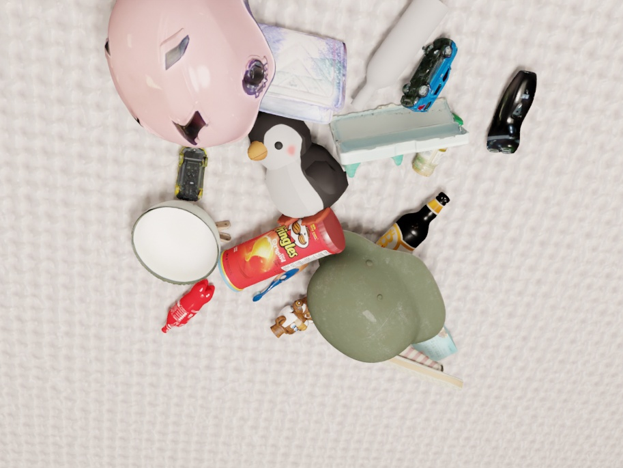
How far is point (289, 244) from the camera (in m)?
1.050
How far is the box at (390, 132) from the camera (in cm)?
98.5
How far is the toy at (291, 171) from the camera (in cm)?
100.8
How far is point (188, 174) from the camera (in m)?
1.033
